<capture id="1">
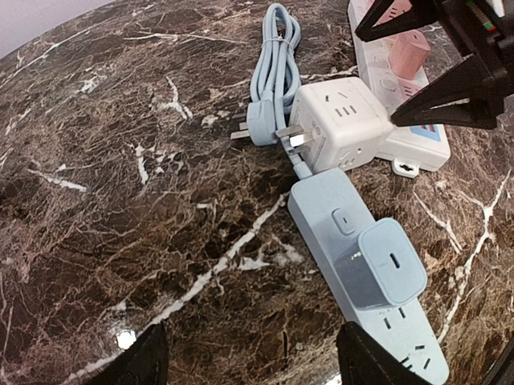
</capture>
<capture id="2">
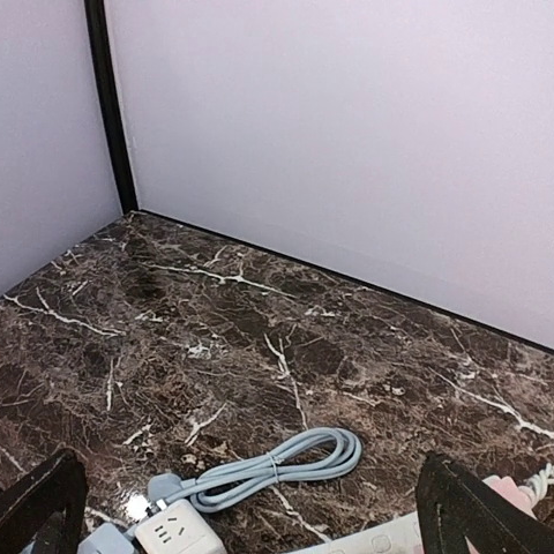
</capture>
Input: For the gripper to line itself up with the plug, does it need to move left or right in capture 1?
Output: Right.
